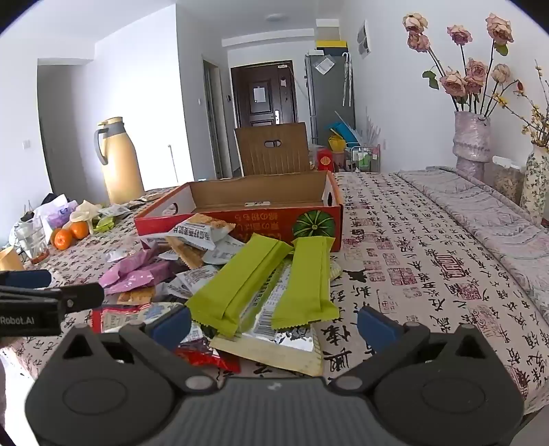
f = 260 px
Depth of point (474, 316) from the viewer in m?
0.208 metres.

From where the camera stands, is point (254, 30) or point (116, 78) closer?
Point (116, 78).

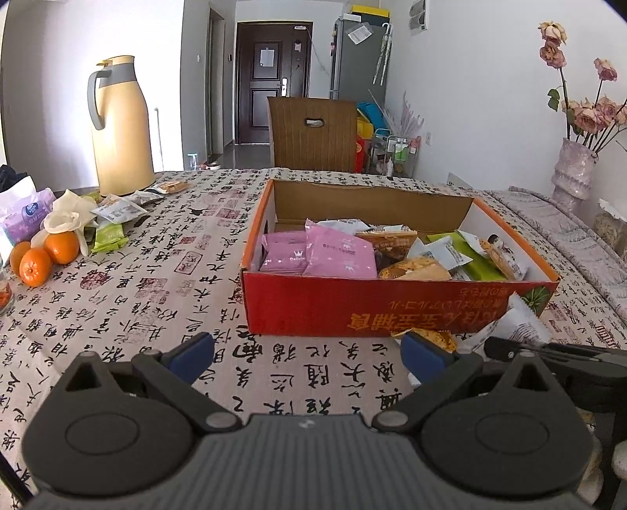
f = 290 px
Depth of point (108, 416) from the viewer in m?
0.049 metres.

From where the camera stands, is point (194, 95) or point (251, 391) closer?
Point (251, 391).

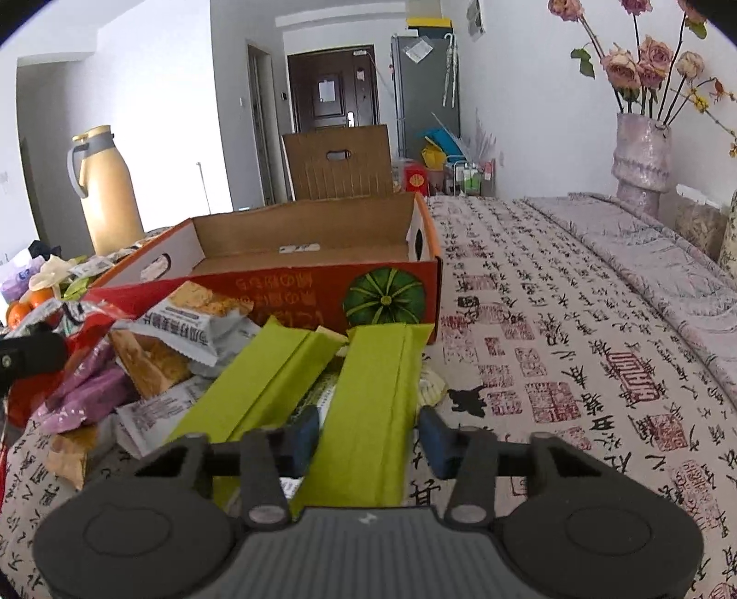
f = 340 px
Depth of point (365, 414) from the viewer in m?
0.131 metres.

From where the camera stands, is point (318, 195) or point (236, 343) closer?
Point (236, 343).

